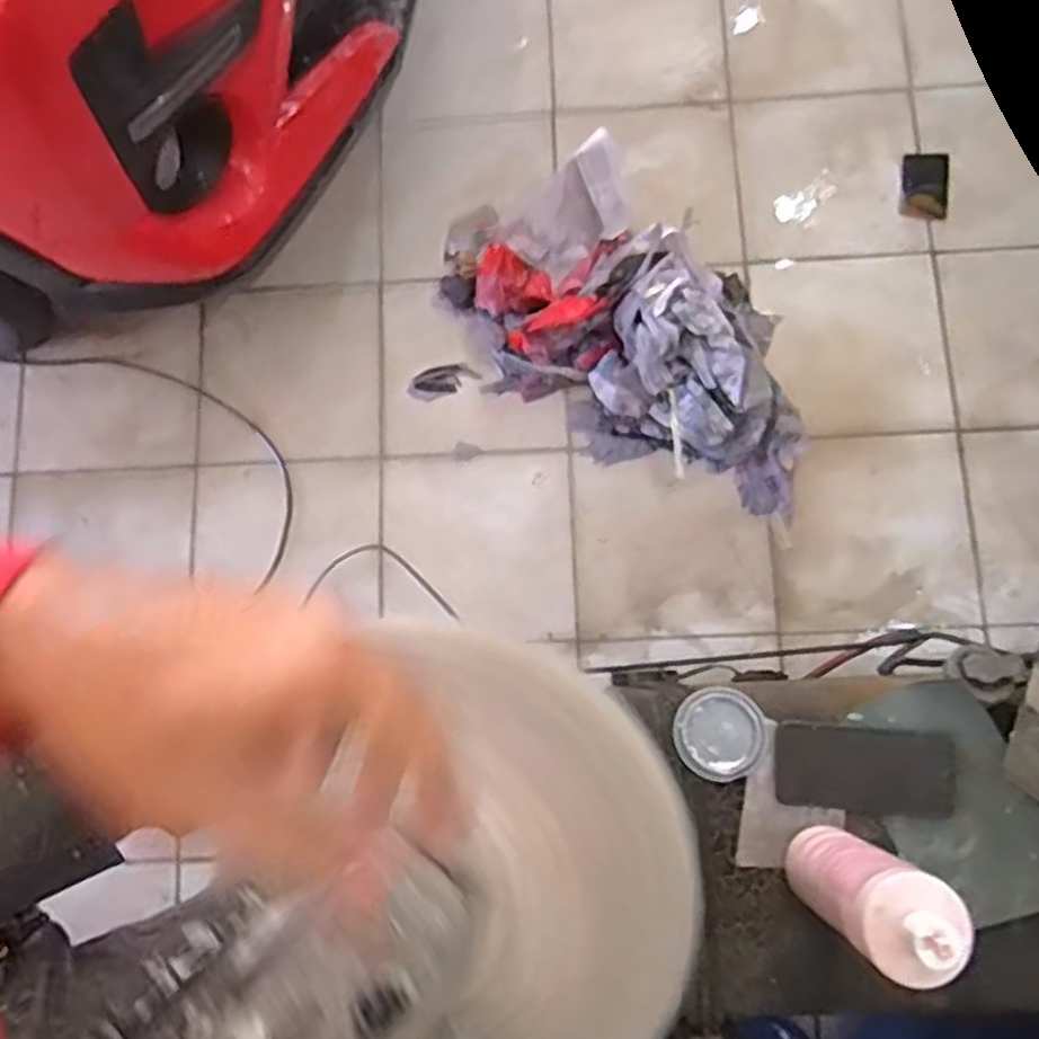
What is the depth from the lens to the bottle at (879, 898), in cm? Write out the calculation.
Edges: (802, 830), (961, 973)
True size across the view ≈ 18.1 cm
Size in pixels = √((961 − 802)² + (973 − 830)²) = 214 px
Focal length ≈ 830 px
Depth = focal length × true size / size in pixels = 830 × 18.1 / 214 = 70.2 cm
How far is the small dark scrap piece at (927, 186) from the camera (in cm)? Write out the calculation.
Edges: (924, 153), (925, 220)
True size across the view ≈ 10.9 cm
Size in pixels = √((925 − 924)² + (220 − 153)²) = 67 px
Depth = focal length × true size / size in pixels = 830 × 10.9 / 67 = 135.0 cm
